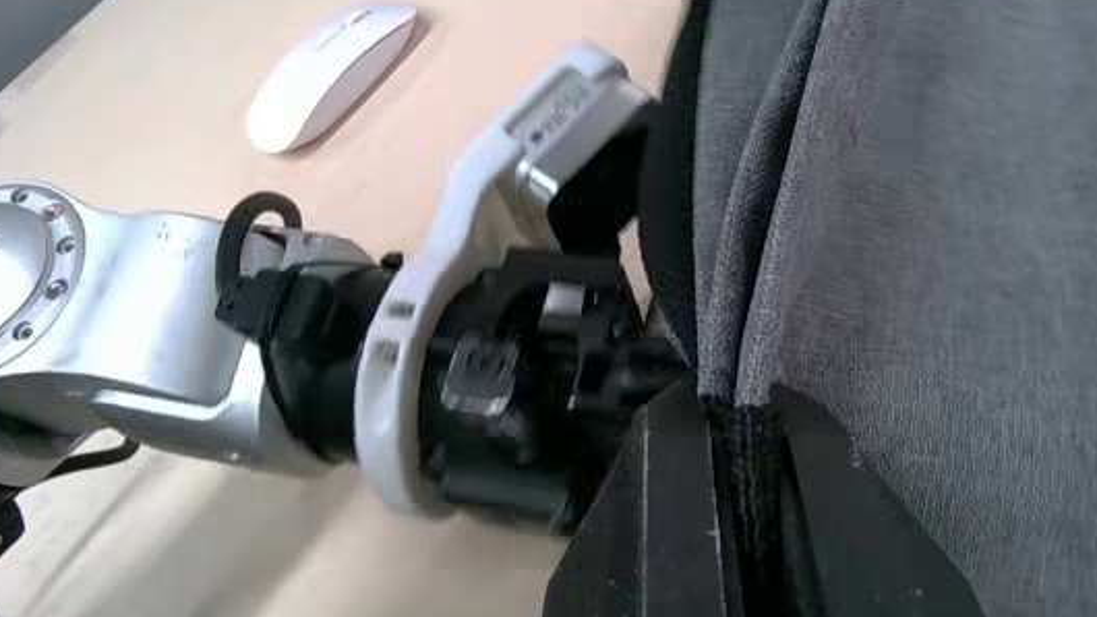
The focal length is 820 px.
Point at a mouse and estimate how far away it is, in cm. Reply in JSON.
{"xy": [332, 67], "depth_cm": 41.6}
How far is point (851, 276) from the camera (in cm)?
12.1
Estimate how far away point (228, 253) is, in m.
0.19
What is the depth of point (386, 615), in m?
0.24
